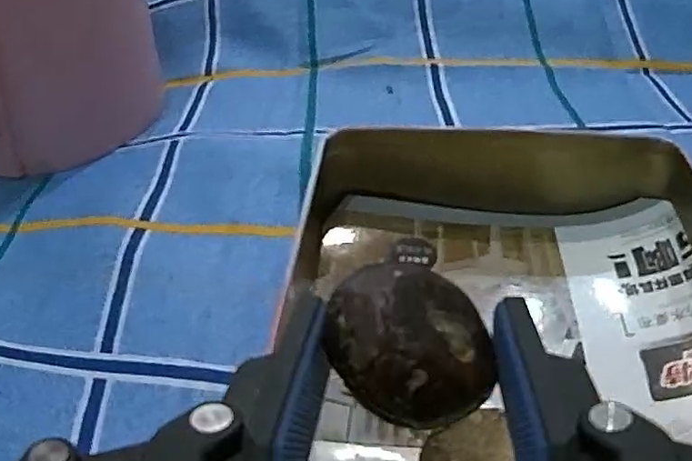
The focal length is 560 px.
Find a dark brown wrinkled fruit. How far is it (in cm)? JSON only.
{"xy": [409, 345], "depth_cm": 9.9}
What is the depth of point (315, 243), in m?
0.202
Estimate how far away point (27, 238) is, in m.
0.222
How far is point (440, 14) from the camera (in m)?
0.382
